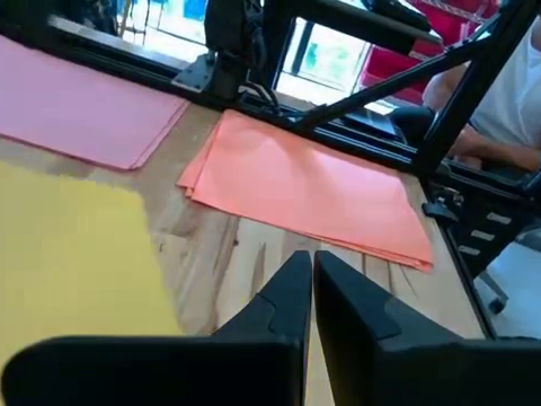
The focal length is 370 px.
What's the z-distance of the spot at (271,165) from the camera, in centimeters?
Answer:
~52.1 cm
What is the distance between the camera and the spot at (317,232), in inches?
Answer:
~17.0 in
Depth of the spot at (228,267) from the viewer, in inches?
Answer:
~14.2 in
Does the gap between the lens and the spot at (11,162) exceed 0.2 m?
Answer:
Yes
